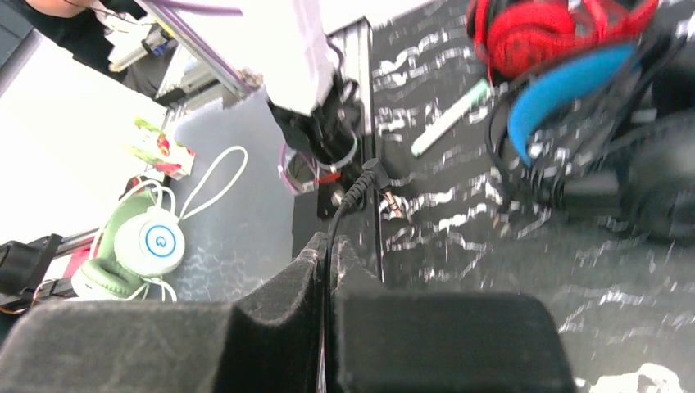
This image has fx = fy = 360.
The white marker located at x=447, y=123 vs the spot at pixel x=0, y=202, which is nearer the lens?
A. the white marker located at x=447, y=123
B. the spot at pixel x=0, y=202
A.
